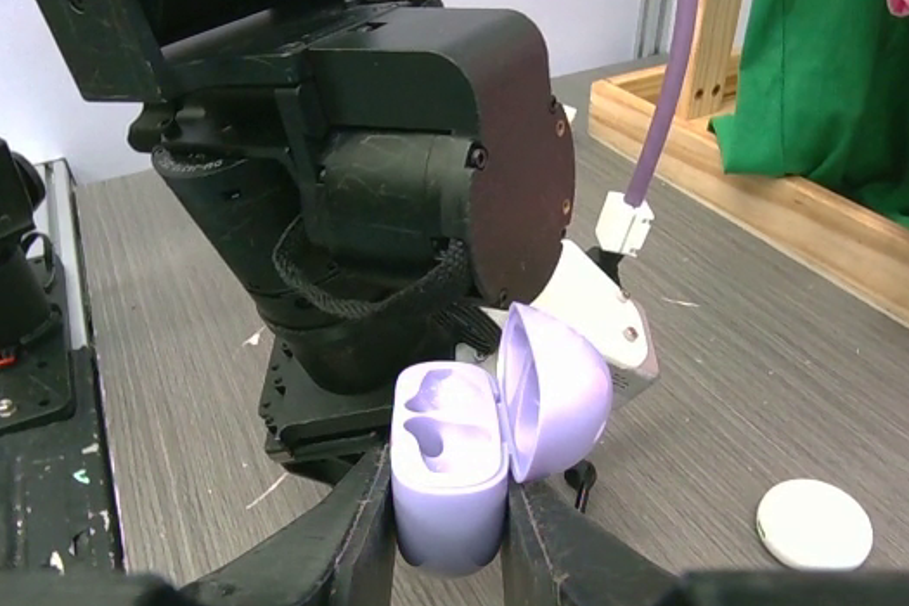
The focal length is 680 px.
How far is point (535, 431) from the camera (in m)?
0.11
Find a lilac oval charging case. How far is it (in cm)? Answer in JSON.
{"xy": [470, 431], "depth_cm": 12.3}
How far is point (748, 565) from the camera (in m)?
0.32
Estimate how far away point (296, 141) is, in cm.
16.7
